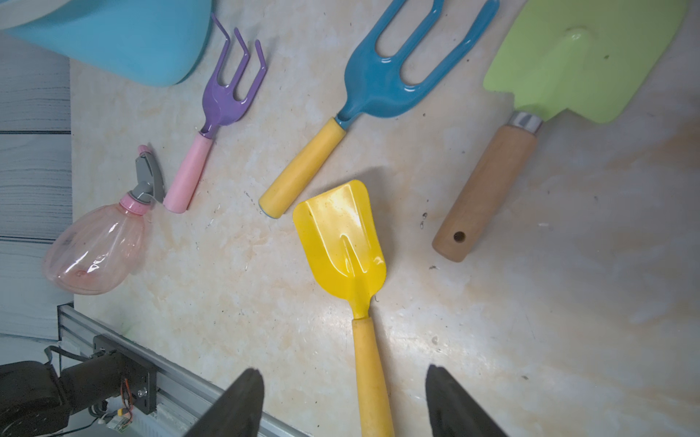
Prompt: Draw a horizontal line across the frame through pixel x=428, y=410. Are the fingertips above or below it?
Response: above

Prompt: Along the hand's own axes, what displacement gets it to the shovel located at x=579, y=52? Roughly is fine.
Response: 12 cm to the right; 11 cm up; 9 cm forward

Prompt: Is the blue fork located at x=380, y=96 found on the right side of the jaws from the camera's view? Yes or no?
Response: yes

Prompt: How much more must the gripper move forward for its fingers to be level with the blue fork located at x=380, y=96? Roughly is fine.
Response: 15 cm

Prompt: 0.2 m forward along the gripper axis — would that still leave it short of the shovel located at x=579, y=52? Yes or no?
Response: no

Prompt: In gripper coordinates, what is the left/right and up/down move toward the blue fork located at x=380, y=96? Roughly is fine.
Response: 3 cm to the right; 9 cm up

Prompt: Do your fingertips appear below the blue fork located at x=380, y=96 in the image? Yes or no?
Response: yes

